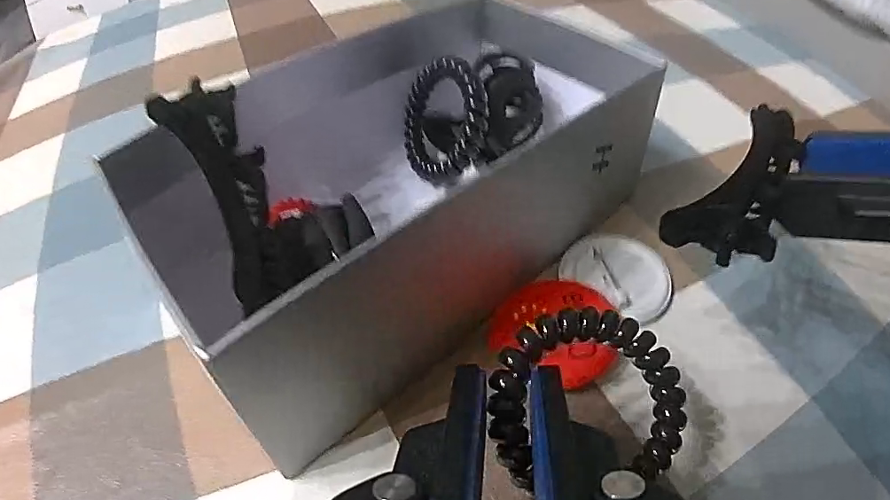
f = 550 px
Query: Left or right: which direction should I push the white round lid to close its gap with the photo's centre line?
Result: left
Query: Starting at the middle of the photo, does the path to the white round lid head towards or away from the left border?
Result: away from
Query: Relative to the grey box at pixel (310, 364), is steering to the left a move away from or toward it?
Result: toward
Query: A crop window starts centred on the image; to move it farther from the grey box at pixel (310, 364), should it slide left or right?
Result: right
